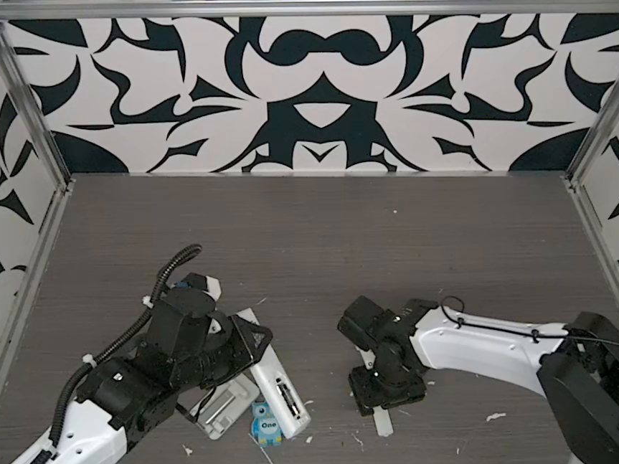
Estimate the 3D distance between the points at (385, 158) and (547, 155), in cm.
37.1
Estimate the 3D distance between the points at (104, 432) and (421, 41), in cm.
86.3
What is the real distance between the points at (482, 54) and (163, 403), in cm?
87.5
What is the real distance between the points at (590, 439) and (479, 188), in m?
0.843
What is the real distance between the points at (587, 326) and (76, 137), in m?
1.061
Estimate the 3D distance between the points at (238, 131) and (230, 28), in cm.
24.0
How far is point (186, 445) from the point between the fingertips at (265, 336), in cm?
23.5
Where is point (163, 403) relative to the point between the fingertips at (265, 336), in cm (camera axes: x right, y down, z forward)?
-9.4, 2.7, -21.7
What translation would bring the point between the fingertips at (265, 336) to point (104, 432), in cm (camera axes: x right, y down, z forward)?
-13.4, 3.7, -27.5
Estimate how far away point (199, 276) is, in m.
0.744
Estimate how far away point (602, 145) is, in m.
1.173
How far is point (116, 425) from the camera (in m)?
0.520
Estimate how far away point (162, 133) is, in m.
1.193
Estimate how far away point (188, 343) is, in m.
0.598
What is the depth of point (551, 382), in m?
0.481
